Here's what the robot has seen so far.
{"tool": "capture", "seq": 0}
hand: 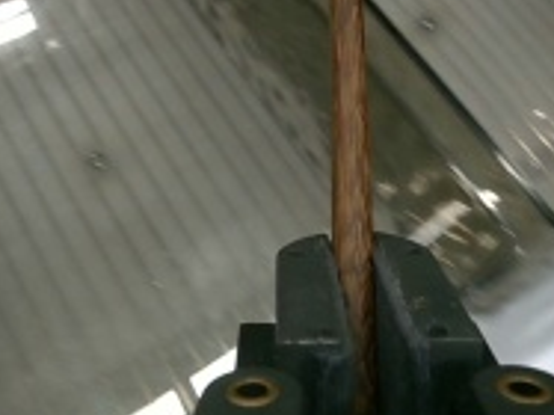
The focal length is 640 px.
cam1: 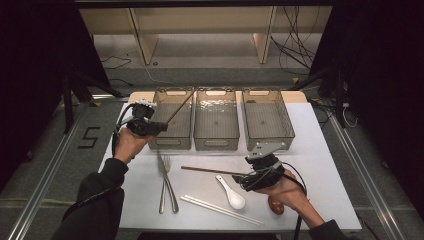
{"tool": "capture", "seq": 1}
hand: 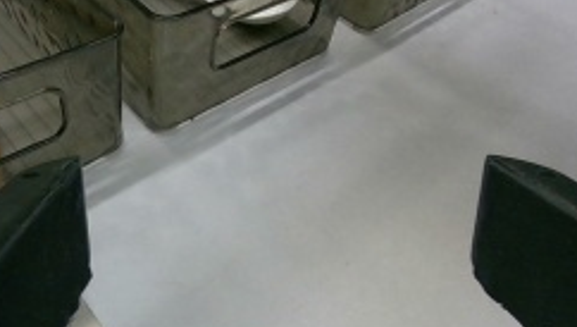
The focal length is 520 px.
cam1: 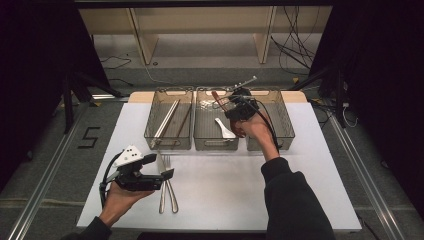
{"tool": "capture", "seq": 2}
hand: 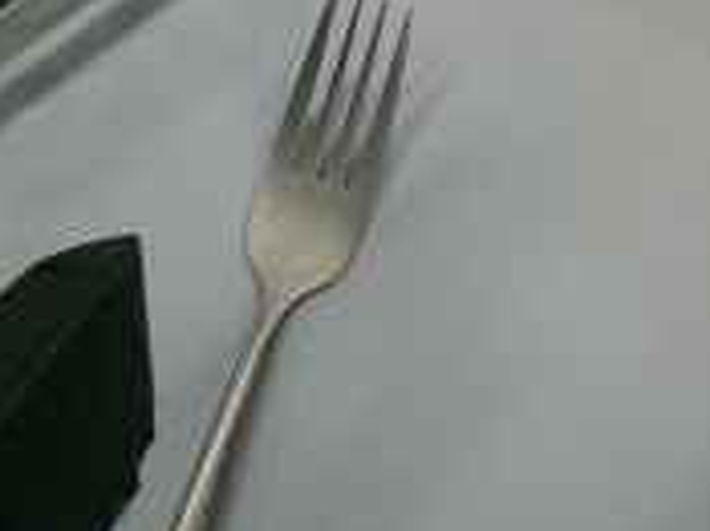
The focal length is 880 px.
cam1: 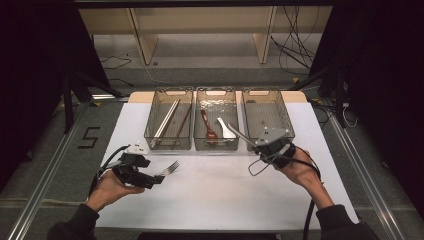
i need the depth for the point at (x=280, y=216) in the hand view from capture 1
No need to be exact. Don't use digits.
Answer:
two hundred sixty-five millimetres
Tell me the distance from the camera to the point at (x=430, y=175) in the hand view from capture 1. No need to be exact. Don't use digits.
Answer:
three hundred seven millimetres
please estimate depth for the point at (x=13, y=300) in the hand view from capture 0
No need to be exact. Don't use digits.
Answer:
two hundred twenty-nine millimetres
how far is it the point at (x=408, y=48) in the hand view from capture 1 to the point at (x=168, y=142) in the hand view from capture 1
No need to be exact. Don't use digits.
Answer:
two hundred two millimetres
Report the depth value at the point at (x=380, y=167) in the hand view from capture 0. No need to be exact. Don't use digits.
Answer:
two hundred nineteen millimetres
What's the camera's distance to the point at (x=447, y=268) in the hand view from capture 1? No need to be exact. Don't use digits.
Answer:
two hundred sixty-seven millimetres
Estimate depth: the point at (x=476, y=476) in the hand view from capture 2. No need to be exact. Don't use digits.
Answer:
one hundred seventy-four millimetres
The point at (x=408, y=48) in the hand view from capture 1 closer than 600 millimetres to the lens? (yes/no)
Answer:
yes
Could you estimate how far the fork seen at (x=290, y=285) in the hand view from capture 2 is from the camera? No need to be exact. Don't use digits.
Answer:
one hundred eighty-three millimetres
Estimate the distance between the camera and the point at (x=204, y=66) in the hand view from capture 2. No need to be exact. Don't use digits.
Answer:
one hundred ninety-eight millimetres
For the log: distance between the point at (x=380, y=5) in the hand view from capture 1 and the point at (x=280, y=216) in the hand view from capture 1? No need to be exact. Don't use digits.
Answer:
one hundred ninety-two millimetres
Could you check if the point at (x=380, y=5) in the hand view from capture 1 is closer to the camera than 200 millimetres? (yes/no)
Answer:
no
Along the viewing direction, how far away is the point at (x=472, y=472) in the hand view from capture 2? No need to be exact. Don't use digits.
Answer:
one hundred seventy-four millimetres
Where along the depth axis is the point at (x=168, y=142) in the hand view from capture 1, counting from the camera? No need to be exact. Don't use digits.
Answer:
two hundred eighty-one millimetres
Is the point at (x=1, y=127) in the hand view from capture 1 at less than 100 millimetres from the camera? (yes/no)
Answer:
no
